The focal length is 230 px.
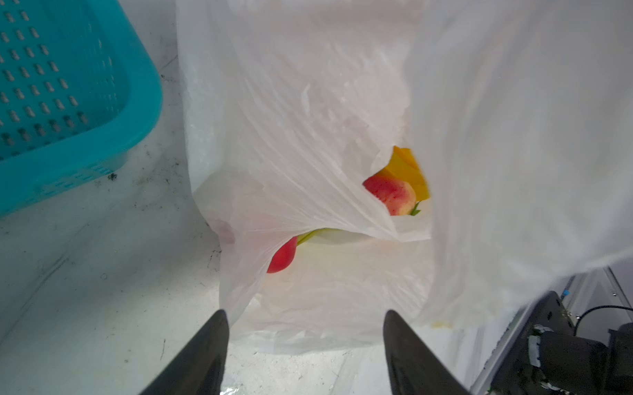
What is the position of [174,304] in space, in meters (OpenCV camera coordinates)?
(-0.113, 0.080, 0.184)

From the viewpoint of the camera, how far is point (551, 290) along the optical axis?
1.288 feet

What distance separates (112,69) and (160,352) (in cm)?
18.3

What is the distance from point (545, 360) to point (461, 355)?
0.420 feet

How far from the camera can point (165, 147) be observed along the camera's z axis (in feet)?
0.67

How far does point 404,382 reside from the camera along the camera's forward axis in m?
0.08

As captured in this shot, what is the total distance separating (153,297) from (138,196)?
0.08m

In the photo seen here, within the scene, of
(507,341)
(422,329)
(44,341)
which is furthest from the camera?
(507,341)

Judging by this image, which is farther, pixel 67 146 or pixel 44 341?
pixel 44 341

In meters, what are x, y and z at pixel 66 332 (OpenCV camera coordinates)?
(-0.172, 0.086, 0.155)

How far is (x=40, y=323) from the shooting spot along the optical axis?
150 mm

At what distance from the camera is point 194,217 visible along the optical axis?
20.2cm

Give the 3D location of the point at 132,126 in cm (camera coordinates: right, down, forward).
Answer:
(-8.7, -3.2, 10.6)

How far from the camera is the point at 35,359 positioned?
14.7 centimetres

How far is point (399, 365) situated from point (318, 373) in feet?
0.56

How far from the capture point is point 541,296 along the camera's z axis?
0.38 meters

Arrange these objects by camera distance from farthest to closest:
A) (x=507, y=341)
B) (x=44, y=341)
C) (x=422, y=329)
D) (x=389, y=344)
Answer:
(x=507, y=341)
(x=422, y=329)
(x=44, y=341)
(x=389, y=344)

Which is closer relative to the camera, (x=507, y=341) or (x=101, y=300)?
(x=101, y=300)

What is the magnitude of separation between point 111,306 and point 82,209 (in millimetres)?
72

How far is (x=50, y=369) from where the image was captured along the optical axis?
0.15 meters

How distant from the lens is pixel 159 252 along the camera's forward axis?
7.33 inches

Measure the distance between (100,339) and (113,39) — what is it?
183mm

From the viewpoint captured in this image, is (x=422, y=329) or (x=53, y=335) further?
(x=422, y=329)
